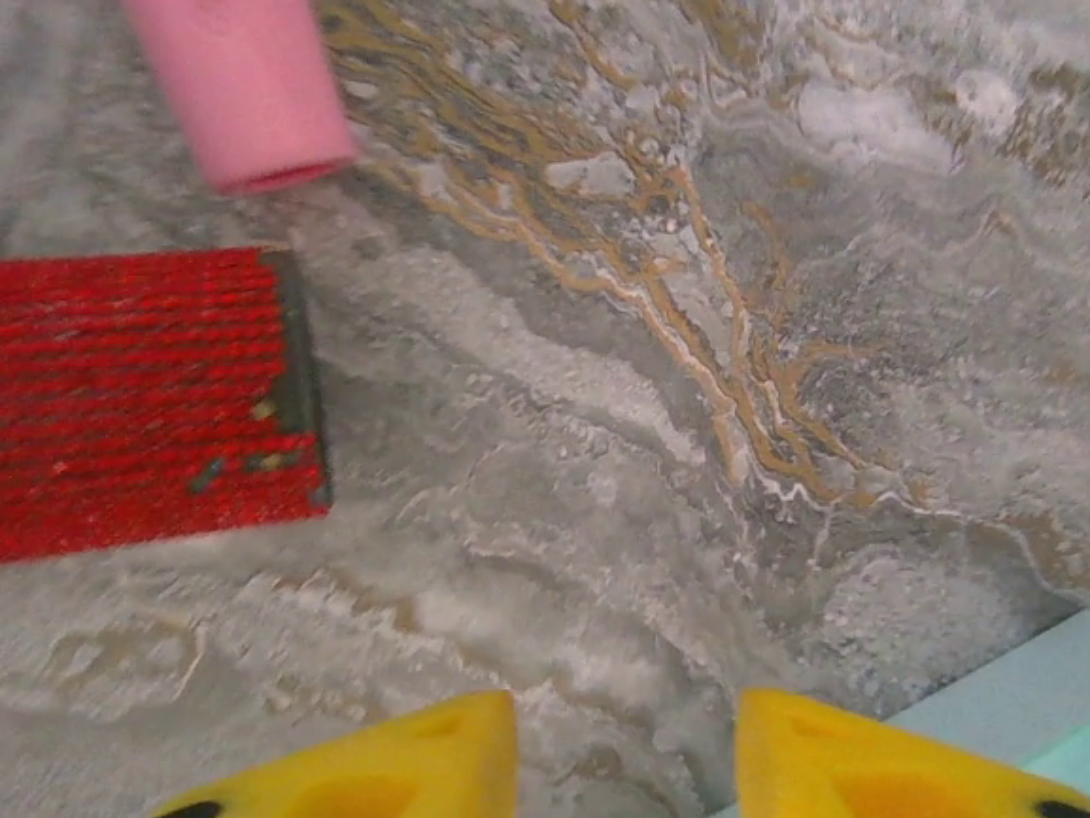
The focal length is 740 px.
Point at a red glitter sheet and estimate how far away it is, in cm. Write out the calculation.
Pixel: (161, 405)
Endpoints: (150, 255), (165, 537)
Size in pixels = √((165 - 150)² + (537 - 255)²) = 282 px
True size ≈ 3.5 cm
Distance from the camera = focal length × true size / size in pixels = 740 × 3.5 / 282 = 9.2 cm
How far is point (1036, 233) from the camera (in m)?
0.170
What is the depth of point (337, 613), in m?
0.130
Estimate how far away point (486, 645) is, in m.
0.140
